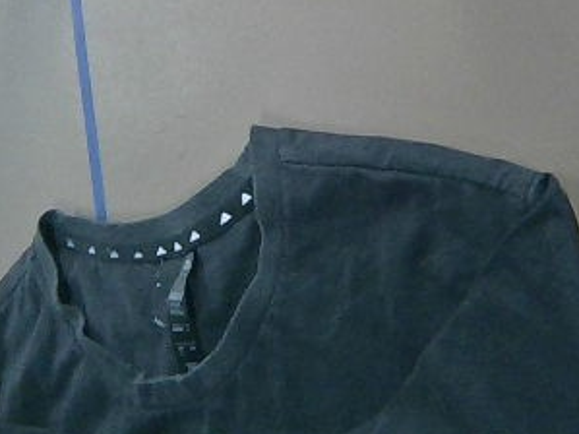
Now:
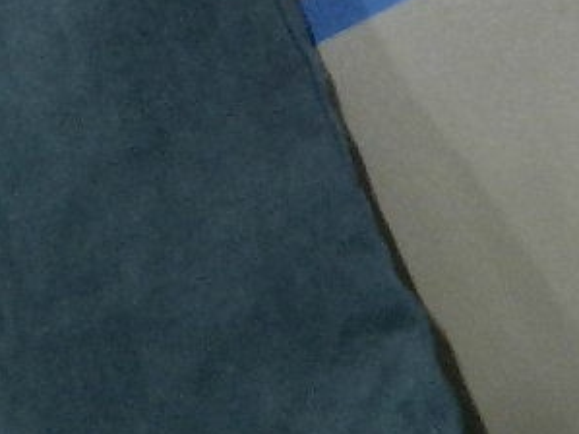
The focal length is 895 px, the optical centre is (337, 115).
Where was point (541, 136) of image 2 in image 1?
out of view
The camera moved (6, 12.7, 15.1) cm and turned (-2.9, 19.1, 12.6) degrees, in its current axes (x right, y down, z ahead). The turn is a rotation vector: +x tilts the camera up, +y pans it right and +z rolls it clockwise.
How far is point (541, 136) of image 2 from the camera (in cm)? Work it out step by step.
In image 1: out of view, so can't triangulate
Depth by eye: about 16.0 cm
